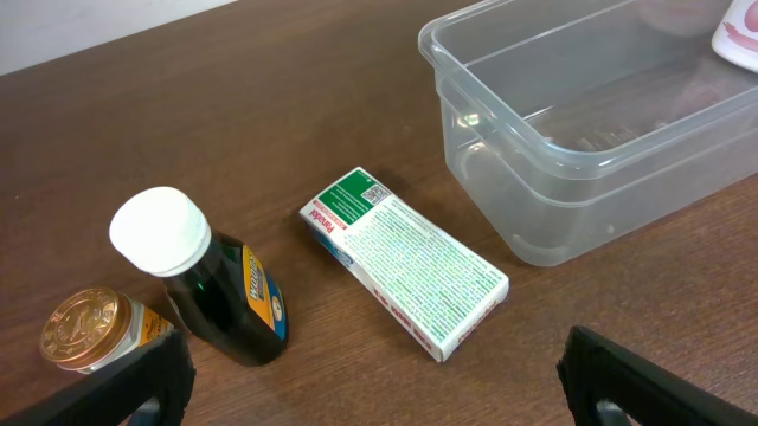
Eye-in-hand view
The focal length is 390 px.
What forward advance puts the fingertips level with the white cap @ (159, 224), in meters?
The gripper's remaining advance to be level with the white cap @ (159, 224) is 0.051 meters.
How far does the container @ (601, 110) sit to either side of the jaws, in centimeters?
To line the gripper up with the container @ (601, 110), it needs to move 16.9 centimeters to the right.
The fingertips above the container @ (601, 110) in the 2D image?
No.
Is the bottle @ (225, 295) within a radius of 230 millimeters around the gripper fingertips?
Yes.
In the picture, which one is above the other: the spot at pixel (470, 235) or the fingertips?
The spot at pixel (470, 235) appears above the fingertips in the picture.
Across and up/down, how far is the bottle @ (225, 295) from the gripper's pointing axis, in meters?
The sideways and vertical offset from the gripper's axis to the bottle @ (225, 295) is 0.066 meters to the left and 0.031 meters down.
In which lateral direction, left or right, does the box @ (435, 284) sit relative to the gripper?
The box @ (435, 284) is positioned to the gripper's right.
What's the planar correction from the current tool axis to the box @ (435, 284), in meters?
The in-plane displacement from the gripper axis to the box @ (435, 284) amounts to 0.028 meters to the right and 0.048 meters down.
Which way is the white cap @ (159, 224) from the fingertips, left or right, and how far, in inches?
The side offset from the fingertips to the white cap @ (159, 224) works out to 3.1 inches to the left.
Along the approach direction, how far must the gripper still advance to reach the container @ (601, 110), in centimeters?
The forward distance from the fingertips along the approach axis to the container @ (601, 110) is 22.7 centimeters.
